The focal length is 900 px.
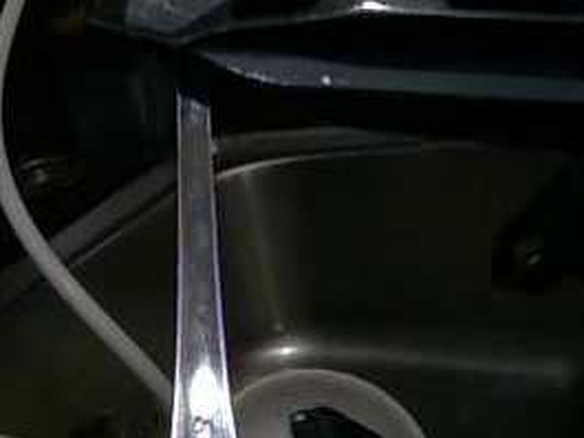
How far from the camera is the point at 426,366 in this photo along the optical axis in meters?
0.71

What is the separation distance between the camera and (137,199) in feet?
2.10

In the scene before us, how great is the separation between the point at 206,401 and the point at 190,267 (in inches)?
0.87

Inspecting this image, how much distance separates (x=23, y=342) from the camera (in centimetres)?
53.4

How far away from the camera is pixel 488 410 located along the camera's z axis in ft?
2.19

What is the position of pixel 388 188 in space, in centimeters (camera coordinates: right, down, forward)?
(7.1, -2.3, 69.3)

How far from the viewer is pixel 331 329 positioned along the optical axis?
2.402ft

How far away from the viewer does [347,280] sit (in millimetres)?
725

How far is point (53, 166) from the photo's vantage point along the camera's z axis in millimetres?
661

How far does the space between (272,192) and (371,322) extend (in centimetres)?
13.3

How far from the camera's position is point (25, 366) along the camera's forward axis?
0.53 metres

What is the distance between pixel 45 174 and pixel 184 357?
0.57 m

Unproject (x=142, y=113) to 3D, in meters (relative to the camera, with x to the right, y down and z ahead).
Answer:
(-0.125, -0.088, 0.727)

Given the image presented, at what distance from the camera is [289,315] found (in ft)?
2.38

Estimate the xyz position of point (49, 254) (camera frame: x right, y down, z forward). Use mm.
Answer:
(-117, 17, 414)

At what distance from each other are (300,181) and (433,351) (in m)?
0.17

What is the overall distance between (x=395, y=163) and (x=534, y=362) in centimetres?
18.0
